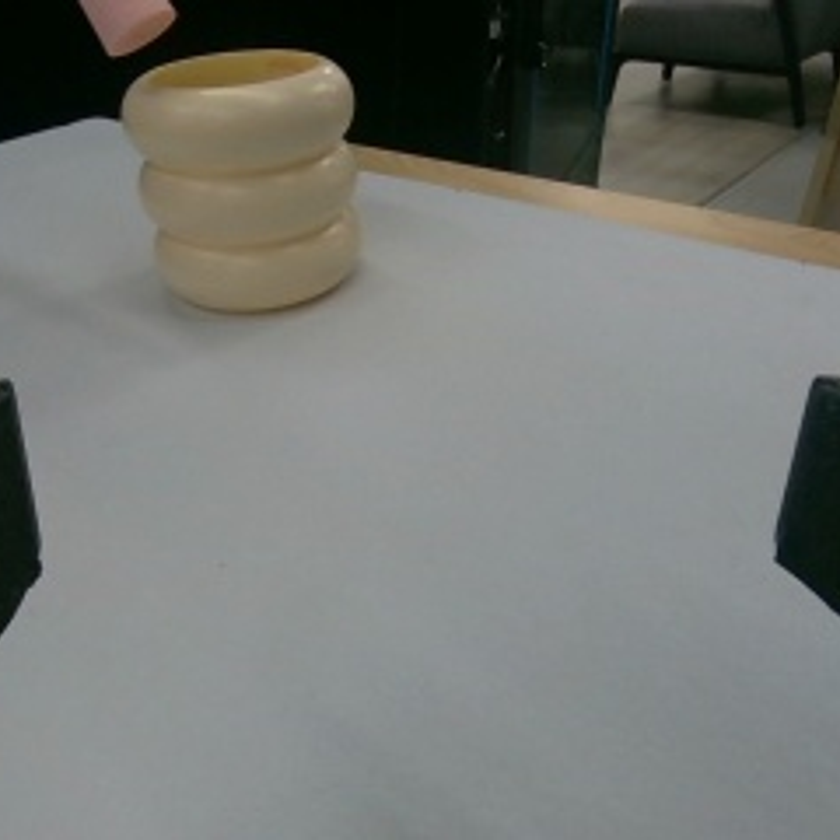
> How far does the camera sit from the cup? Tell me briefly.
Around 31.8cm.
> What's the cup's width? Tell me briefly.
Something like 9.5cm.
